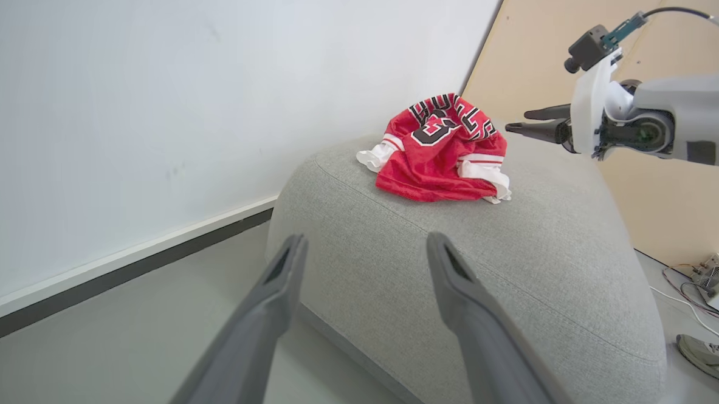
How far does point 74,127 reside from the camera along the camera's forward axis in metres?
0.372

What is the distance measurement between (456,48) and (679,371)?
1344 millimetres

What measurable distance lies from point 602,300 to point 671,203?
143.9 centimetres

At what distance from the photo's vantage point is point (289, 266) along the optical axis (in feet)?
0.285

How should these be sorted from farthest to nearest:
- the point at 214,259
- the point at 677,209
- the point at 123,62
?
1. the point at 677,209
2. the point at 214,259
3. the point at 123,62

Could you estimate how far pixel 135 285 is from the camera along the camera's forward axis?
1.757 feet

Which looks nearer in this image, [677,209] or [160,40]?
[160,40]

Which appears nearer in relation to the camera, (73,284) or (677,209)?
(73,284)

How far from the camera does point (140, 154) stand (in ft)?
1.503

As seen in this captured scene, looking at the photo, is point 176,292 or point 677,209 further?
point 677,209

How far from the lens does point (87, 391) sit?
1.230 feet

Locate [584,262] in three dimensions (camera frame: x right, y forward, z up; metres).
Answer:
(0.281, 0.357, -0.076)

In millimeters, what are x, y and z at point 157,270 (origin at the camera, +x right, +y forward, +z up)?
(-404, 576, -137)

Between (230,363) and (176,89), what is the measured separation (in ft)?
1.700

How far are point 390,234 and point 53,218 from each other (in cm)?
47.2

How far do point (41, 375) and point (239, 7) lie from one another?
616 mm

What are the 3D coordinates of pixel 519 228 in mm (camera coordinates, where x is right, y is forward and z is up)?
(208, 381, -34)

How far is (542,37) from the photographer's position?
1310mm

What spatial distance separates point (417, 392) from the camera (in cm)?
39.7

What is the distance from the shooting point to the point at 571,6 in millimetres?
1226

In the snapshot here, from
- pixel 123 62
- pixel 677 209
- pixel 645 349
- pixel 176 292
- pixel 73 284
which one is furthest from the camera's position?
pixel 677 209

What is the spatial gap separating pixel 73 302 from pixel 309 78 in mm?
616

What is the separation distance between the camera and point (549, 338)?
11.89 inches
